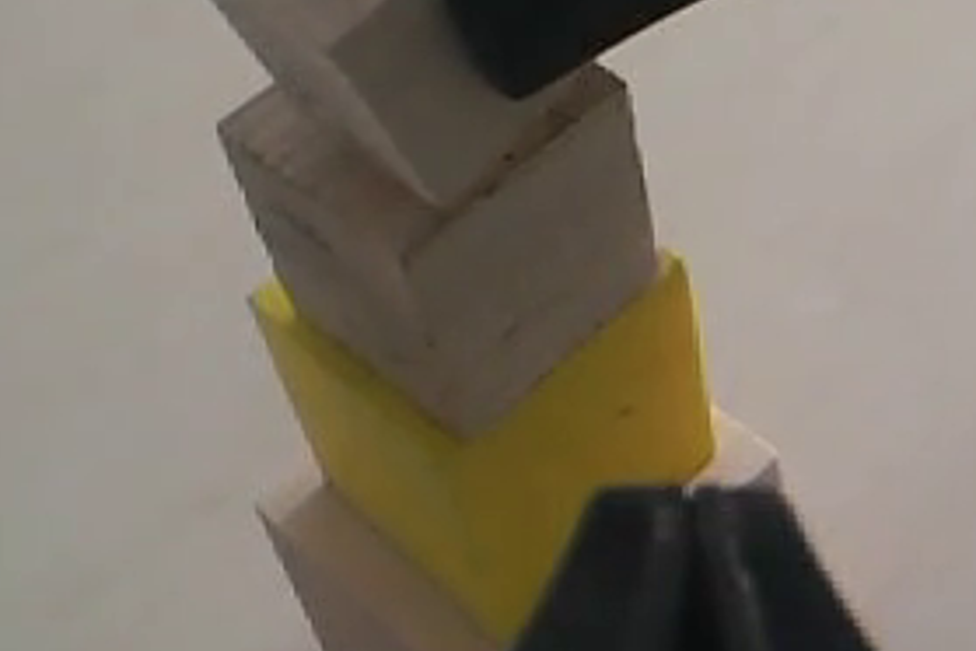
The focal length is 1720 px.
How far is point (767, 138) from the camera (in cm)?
55.3
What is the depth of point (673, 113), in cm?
56.8
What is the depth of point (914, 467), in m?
0.454
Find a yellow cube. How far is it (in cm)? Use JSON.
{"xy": [477, 505], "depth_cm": 30.7}
